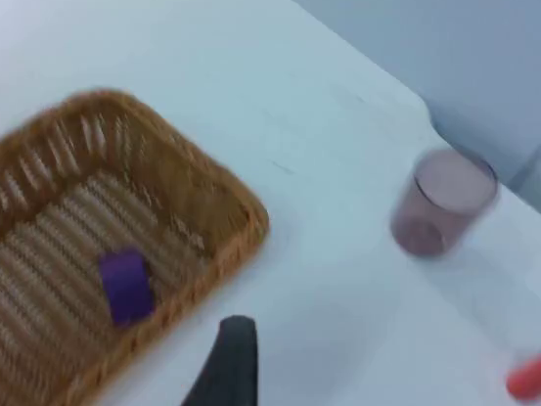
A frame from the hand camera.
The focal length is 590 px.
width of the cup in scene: 6 cm
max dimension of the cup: 10 cm
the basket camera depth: 50 cm
